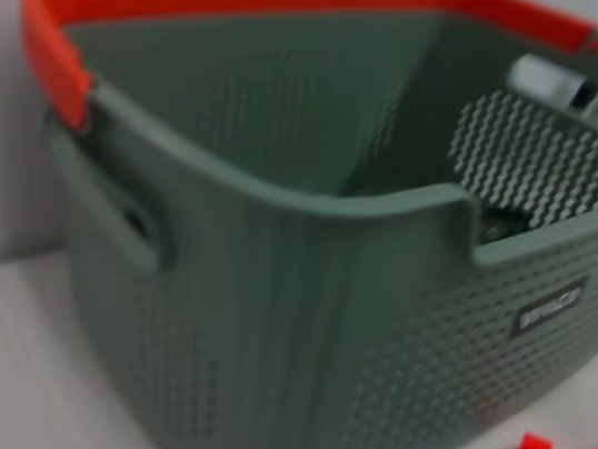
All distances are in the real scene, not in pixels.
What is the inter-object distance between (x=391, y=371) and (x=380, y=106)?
31.8 centimetres

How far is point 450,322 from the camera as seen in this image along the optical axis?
28.4cm

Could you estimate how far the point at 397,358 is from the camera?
276 millimetres

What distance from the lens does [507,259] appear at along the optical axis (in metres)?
0.265

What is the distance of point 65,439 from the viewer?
34.6cm

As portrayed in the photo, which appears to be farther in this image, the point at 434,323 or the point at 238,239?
the point at 434,323

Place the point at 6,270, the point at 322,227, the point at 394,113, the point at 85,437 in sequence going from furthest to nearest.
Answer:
the point at 394,113 > the point at 6,270 > the point at 85,437 > the point at 322,227

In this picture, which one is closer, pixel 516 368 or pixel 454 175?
pixel 516 368

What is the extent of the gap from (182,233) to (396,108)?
1.144 ft

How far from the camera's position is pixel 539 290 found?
1.042ft

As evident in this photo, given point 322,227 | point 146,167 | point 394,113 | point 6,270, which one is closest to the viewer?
point 322,227

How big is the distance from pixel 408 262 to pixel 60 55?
0.171 metres

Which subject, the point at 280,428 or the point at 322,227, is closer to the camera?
the point at 322,227

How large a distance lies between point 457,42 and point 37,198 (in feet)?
1.107

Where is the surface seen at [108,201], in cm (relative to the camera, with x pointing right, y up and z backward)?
(-7.9, 0.9, -28.3)

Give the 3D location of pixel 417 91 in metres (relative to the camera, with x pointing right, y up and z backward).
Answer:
(0.098, 0.110, -0.560)

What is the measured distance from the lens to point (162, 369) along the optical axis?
31.2cm

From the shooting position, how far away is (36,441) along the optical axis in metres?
0.343

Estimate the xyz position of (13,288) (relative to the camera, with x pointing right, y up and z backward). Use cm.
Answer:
(-18.0, -4.0, -43.5)

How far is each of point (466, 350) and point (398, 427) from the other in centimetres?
4.7

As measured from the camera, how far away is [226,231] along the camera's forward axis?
0.755 feet

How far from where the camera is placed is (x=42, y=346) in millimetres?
397

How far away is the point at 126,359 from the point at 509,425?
0.223m
